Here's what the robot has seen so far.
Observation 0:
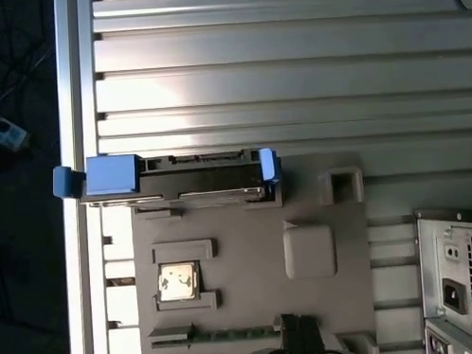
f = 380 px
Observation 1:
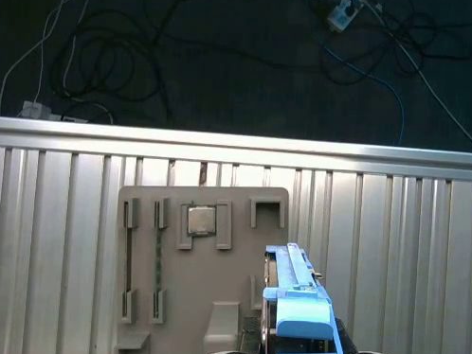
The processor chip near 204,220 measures three centimetres across.
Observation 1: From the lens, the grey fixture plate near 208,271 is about forty-six centimetres away.
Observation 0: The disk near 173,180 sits twenty centimetres from the camera.
